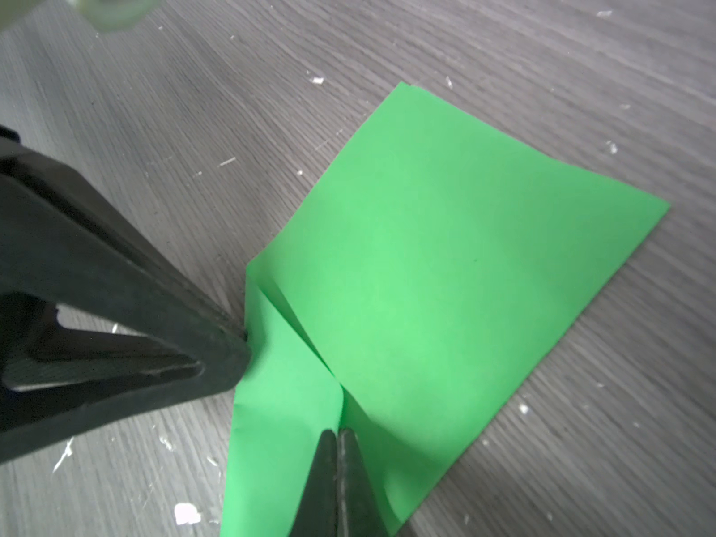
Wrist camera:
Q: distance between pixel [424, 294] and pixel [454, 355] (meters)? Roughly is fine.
0.02 meters

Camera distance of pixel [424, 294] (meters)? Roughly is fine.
0.10 meters

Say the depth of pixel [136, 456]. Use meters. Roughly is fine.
0.11 meters

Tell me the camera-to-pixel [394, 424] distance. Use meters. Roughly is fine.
0.09 meters

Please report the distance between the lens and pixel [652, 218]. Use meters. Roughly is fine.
0.09 meters

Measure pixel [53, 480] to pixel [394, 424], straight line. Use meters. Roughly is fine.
0.15 meters

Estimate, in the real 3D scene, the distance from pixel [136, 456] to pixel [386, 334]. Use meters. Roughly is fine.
0.11 meters

